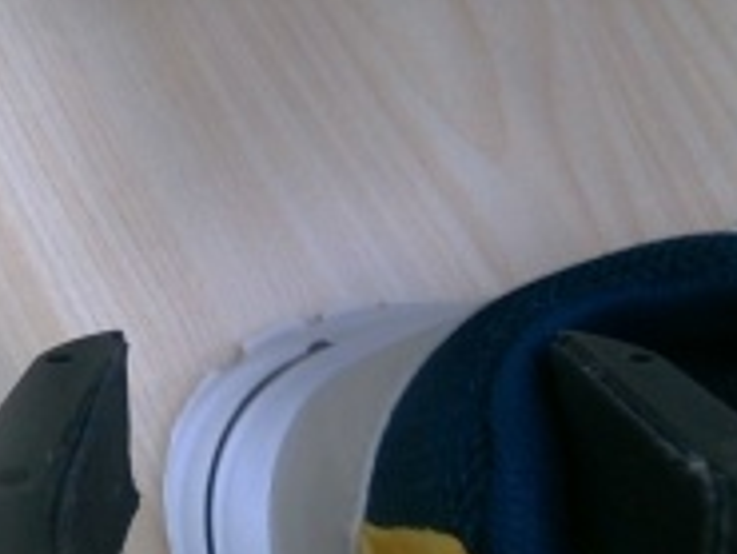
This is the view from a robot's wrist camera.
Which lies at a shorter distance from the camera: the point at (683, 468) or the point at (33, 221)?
the point at (683, 468)
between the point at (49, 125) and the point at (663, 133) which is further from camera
the point at (663, 133)
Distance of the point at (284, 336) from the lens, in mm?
184 mm
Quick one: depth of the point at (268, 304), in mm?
185 mm
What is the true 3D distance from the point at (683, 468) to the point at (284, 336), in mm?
118 mm
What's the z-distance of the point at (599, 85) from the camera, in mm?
210 mm
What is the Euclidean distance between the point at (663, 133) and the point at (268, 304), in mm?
100 mm
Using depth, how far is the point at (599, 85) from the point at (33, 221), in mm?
131 mm
